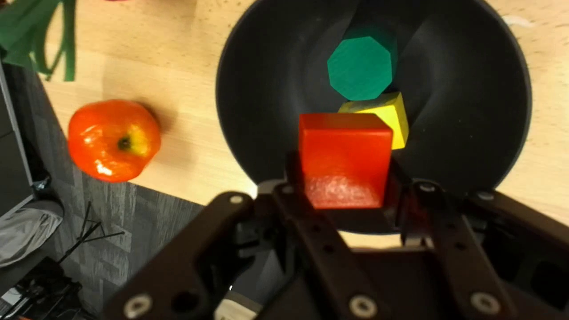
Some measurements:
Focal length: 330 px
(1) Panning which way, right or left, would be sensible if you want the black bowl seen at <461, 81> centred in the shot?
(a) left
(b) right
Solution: b
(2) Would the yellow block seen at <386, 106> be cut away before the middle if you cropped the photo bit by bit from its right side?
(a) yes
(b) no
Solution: a
